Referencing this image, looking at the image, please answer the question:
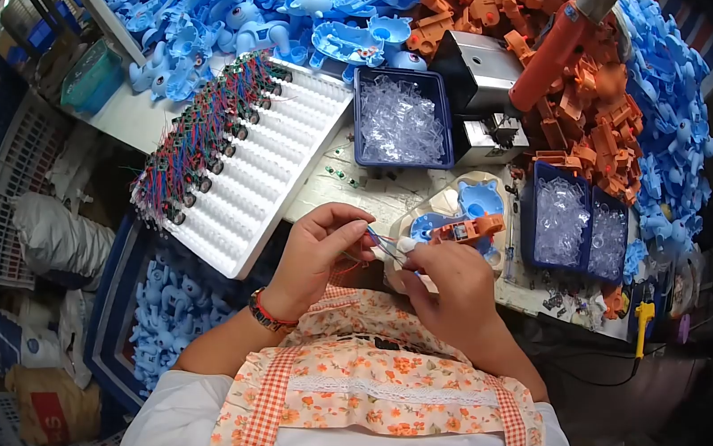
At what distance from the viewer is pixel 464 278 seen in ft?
0.69

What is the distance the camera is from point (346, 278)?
469 millimetres

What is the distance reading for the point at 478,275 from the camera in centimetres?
22.1

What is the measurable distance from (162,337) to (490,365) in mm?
905

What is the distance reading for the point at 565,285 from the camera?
388 millimetres

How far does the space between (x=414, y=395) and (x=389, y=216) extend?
0.26 m

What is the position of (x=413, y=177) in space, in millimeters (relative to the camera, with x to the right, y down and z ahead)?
(91, -71, 423)

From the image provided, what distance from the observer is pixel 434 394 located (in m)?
0.20

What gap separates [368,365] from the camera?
0.22 metres

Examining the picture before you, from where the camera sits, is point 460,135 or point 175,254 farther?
point 175,254

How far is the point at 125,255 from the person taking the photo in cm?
66.4

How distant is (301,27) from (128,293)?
103.4 cm

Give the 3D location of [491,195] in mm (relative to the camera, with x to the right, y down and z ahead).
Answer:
(204, -39, 378)

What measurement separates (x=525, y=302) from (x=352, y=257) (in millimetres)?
318

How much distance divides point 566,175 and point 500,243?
0.19 metres

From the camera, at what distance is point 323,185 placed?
40.8 centimetres

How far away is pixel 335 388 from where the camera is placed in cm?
19.3

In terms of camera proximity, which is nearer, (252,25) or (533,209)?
(533,209)

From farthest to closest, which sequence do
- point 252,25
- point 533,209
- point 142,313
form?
point 142,313, point 252,25, point 533,209

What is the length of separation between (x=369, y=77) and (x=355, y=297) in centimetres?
35.4

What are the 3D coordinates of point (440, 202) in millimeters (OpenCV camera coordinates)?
(114, -28, 359)

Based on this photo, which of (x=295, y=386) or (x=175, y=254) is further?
(x=175, y=254)

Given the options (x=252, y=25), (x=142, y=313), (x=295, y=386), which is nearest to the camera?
(x=295, y=386)
